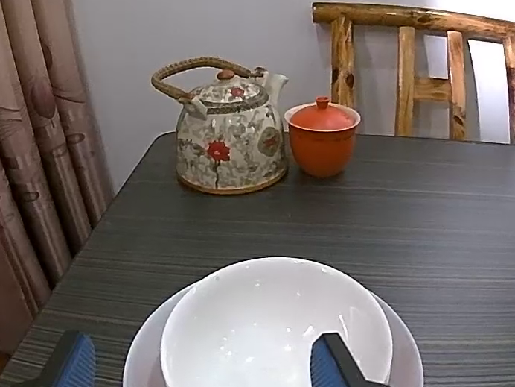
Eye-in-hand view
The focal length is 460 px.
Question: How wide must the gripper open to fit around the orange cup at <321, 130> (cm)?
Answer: 7.4 centimetres

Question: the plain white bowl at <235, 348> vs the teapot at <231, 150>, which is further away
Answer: The teapot

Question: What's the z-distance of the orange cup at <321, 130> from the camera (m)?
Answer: 0.479 metres

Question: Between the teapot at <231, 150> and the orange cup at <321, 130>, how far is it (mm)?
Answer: 102 millimetres

